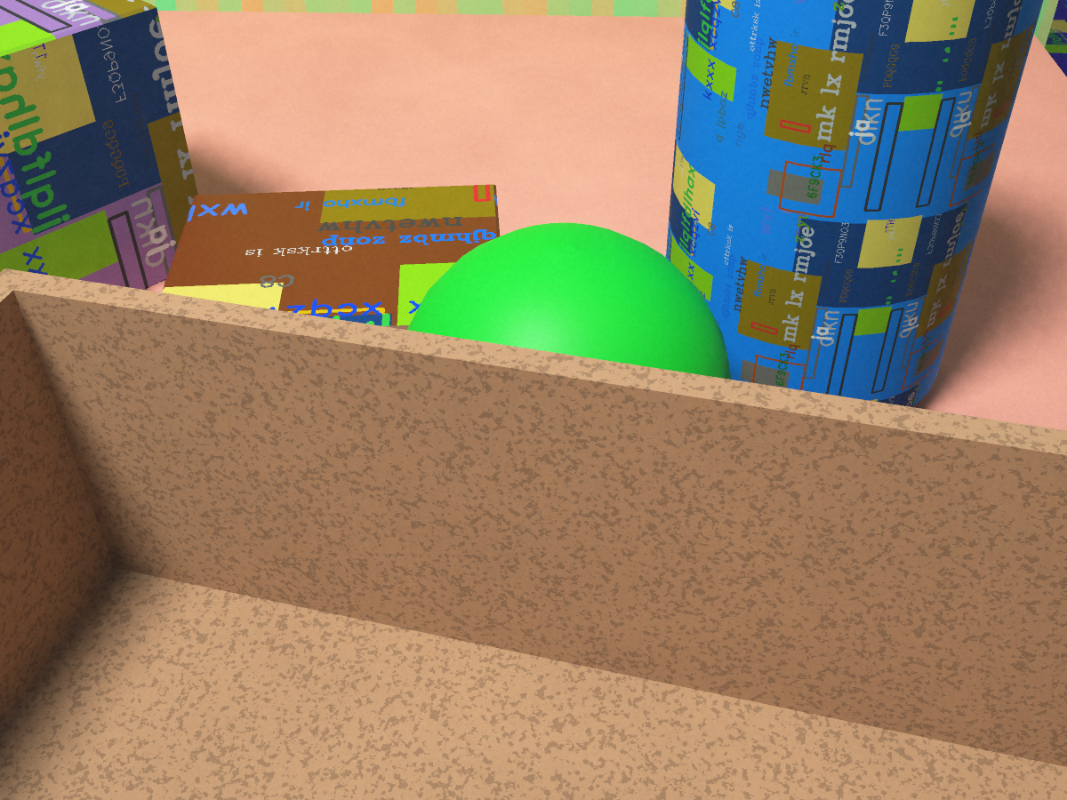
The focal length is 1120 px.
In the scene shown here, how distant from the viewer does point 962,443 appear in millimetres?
165

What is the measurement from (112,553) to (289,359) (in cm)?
8.0

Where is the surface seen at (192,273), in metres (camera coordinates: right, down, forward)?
(-0.087, -0.032, 0.288)

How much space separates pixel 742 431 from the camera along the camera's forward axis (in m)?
0.175

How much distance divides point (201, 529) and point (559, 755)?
84 mm

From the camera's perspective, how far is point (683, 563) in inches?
7.73

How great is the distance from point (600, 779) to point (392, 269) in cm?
14.2

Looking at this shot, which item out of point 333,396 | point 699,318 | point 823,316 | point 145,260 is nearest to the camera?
point 333,396

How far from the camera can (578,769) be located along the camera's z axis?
0.204 meters

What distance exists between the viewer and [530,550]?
0.205 m

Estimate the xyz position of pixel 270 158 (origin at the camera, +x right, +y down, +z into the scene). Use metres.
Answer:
(-0.093, -0.085, 0.396)

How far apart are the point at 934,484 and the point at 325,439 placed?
0.336ft

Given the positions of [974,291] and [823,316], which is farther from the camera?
[974,291]

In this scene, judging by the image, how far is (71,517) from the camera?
225 millimetres

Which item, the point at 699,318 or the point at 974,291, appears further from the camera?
the point at 974,291

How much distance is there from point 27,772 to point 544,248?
136mm

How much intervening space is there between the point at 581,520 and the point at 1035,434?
74 mm

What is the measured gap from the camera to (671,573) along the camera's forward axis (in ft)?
0.652

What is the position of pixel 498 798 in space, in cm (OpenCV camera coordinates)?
(-0.6, 7.1, 20.0)

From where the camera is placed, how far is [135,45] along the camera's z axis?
296 millimetres

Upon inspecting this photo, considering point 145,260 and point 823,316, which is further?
point 145,260

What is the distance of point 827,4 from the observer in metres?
0.209

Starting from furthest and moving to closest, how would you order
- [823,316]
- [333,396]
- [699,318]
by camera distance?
[823,316] → [699,318] → [333,396]
